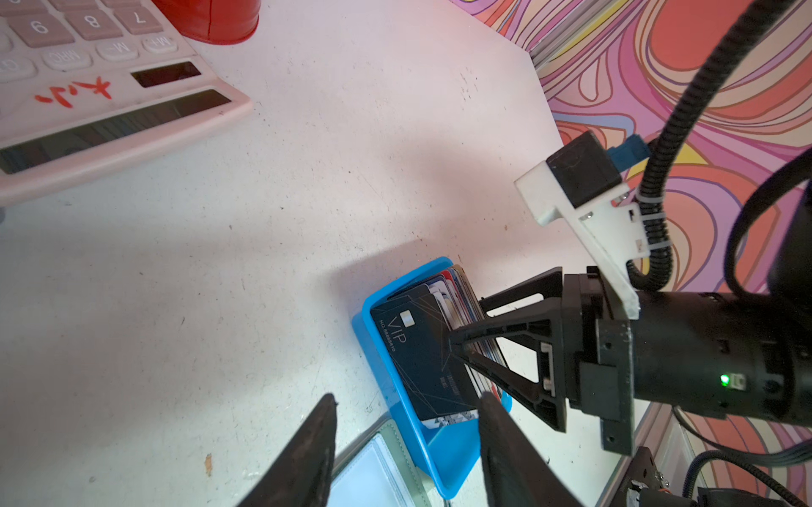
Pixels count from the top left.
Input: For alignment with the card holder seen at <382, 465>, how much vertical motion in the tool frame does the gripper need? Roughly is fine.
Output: Down 0.12m
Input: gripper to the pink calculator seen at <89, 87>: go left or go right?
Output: Left
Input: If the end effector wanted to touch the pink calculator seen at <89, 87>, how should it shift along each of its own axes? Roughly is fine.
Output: Left 0.16m / up 0.09m / forward 0.10m
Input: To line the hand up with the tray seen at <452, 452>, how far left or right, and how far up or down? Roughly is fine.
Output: Right 0.03m / down 0.13m
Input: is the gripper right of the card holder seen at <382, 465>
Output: Yes
